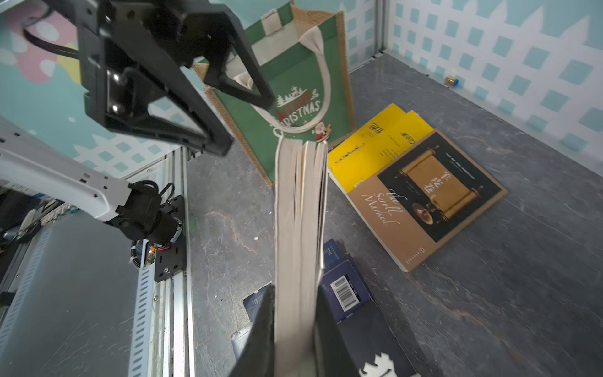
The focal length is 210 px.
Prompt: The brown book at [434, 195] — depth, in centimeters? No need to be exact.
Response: Its depth is about 35 centimeters.

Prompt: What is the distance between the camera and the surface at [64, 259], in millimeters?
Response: Its depth is about 561 millimeters.

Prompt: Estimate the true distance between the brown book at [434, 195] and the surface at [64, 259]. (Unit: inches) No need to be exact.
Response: My estimate is 35 inches.

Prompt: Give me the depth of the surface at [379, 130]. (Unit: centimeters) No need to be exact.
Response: Close to 45 centimeters.

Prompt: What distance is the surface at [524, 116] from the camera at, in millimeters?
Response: It's 428 millimeters away.

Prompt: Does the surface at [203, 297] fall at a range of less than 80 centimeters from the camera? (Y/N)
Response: Y

